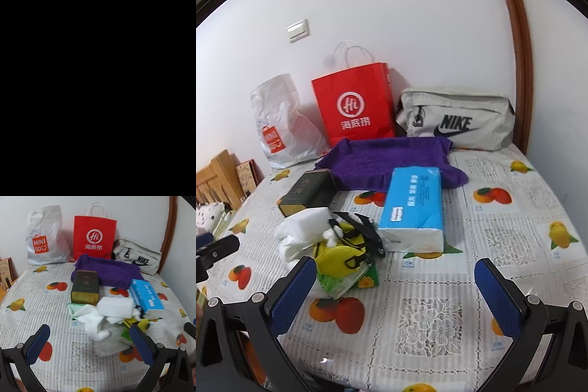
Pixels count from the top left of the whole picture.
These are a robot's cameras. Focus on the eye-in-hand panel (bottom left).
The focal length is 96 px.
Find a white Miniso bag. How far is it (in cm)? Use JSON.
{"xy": [42, 241], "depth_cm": 35.4}
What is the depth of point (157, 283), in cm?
48.4
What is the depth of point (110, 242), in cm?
46.9
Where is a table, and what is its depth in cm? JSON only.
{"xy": [45, 298], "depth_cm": 30.4}
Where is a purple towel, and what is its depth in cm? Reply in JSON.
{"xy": [110, 272], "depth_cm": 46.8}
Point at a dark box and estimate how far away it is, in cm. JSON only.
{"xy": [85, 288], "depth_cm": 26.7}
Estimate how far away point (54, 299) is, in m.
0.31
